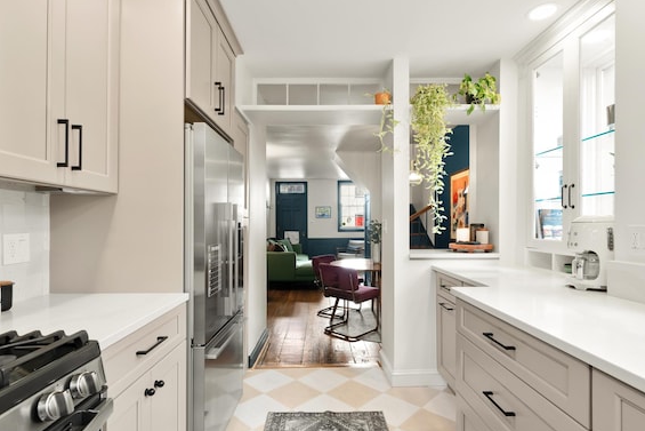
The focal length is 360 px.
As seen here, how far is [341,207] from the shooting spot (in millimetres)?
9935

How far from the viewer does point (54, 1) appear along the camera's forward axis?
4.17 ft

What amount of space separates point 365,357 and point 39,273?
254 cm

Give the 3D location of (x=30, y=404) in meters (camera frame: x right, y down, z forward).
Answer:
(-0.58, 0.38, 0.71)

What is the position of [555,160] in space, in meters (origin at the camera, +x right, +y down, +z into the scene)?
(1.55, -0.36, 2.34)

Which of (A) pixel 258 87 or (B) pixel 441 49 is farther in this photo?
(A) pixel 258 87

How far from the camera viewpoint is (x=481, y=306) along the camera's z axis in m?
1.45

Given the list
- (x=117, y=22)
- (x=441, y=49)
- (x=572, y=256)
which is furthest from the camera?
(x=441, y=49)

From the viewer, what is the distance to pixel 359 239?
9.81 meters

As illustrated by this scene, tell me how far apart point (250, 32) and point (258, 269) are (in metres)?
1.93

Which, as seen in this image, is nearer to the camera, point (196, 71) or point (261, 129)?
point (196, 71)

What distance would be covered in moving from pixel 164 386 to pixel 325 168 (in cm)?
683

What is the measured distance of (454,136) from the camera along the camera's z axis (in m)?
4.24

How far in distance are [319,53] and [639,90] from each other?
1.93m

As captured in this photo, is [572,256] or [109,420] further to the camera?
[572,256]

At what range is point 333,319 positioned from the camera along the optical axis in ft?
14.7

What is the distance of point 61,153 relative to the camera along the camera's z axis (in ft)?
4.25

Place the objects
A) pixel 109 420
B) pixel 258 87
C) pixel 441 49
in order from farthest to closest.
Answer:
pixel 258 87, pixel 441 49, pixel 109 420

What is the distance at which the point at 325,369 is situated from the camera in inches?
115

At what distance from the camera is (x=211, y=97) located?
6.78 feet

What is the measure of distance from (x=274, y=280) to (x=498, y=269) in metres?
4.66

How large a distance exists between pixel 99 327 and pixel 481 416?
1487 millimetres

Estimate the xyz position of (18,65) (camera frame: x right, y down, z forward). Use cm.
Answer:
(-93, -46, 111)
